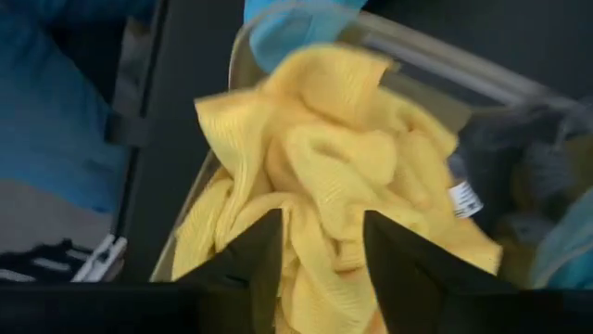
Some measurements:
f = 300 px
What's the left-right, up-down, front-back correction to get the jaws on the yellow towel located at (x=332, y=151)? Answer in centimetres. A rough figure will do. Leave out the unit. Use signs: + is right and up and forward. +1, +1, +4
